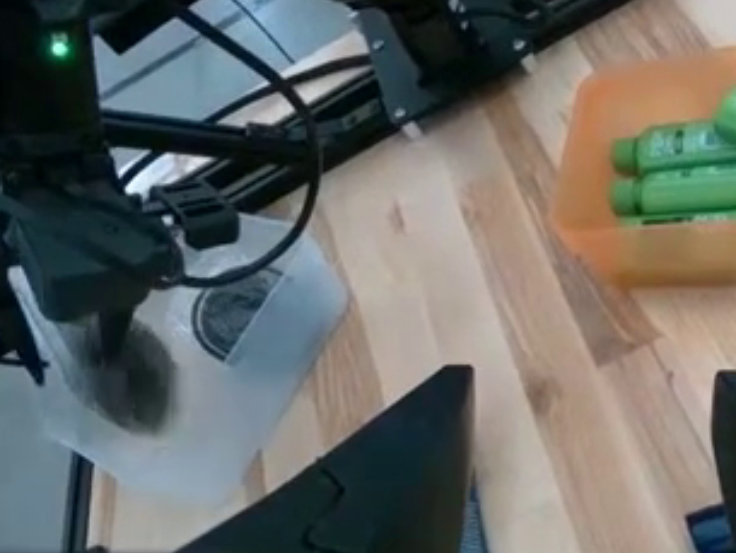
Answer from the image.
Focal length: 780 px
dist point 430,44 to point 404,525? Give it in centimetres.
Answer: Estimated: 58.1 centimetres.
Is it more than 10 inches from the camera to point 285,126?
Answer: yes
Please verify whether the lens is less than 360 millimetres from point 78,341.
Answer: no
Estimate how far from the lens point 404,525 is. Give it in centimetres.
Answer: It's 6.9 centimetres away.
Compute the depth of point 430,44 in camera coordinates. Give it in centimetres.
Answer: Somewhere near 61.2 centimetres.
